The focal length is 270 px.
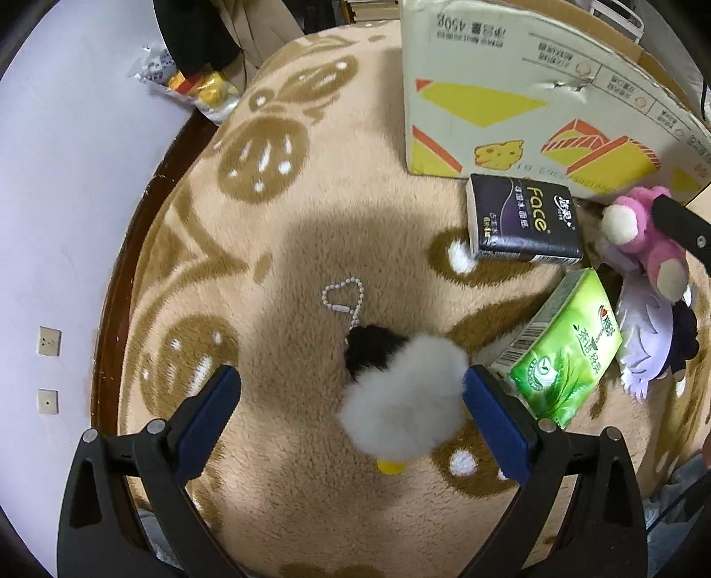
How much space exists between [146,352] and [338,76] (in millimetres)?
308

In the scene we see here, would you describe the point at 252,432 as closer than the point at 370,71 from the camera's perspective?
Yes

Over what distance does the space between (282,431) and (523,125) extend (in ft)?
0.678

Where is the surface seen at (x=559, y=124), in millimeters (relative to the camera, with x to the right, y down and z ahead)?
(102, -81, 87)

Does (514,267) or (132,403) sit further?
(132,403)

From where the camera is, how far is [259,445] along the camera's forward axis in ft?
0.454

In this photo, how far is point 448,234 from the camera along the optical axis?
145 mm

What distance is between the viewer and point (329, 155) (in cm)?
18.1

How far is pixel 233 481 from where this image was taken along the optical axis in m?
0.136

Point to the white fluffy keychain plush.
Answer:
(402, 401)

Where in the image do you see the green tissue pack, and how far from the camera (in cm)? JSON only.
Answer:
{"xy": [565, 350], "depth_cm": 9.2}

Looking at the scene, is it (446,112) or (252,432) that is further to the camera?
(252,432)

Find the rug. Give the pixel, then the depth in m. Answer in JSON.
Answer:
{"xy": [266, 214], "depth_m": 0.184}

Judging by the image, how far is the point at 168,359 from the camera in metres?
0.171

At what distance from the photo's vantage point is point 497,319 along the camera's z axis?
13.1cm

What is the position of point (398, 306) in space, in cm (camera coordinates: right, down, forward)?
(2.5, 0.8, 14.3)

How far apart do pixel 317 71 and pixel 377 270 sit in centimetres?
23.8

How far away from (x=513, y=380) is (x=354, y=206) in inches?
5.06

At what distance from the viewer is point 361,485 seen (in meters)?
0.124

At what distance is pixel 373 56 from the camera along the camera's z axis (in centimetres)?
21.0
